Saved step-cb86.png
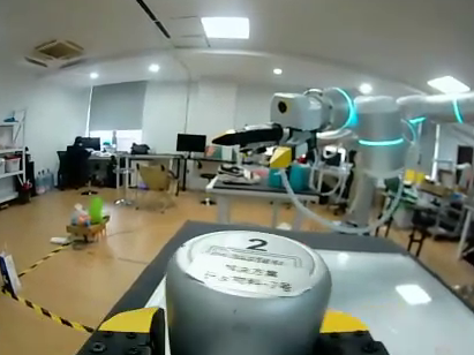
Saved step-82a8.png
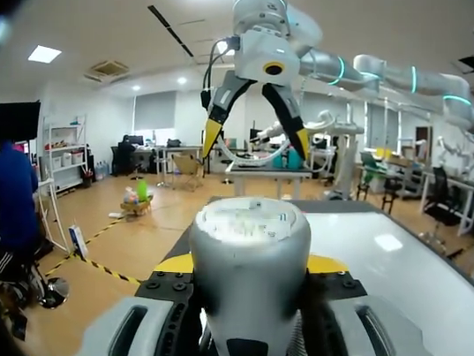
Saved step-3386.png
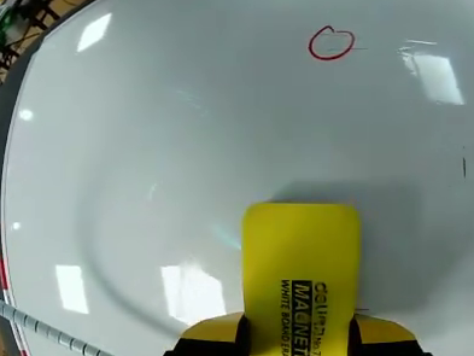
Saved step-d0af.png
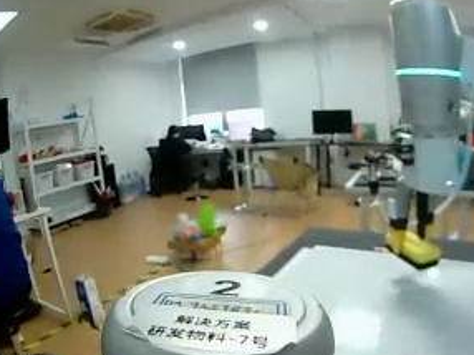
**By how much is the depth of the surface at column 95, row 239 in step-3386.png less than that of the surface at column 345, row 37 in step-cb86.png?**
2.47 metres

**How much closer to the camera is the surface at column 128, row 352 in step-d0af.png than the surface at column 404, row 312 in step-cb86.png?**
0.23 metres

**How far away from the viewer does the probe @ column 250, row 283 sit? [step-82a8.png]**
about 0.06 metres

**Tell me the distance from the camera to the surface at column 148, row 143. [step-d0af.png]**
about 5.85 metres

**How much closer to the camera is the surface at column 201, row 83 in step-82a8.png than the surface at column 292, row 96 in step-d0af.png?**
0.89 metres

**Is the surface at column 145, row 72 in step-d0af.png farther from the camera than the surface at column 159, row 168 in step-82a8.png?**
yes

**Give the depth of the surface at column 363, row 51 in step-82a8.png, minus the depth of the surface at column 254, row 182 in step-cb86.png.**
0.38 metres

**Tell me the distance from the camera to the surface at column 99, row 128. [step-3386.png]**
about 0.17 metres

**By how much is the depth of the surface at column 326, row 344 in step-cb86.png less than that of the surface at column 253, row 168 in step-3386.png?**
0.07 metres

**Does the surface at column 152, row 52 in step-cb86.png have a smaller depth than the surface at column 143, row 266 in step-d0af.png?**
no

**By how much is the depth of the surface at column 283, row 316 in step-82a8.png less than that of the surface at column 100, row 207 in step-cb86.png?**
2.27 metres

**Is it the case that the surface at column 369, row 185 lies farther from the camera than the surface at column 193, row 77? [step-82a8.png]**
no

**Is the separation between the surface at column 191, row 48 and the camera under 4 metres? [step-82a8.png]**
yes

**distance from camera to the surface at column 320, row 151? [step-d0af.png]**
about 5.18 metres

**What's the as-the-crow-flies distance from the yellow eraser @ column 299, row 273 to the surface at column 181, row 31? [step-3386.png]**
about 0.18 metres

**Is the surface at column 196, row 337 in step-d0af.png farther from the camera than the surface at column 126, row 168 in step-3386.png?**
no

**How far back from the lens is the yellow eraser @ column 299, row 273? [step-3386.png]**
about 0.09 metres

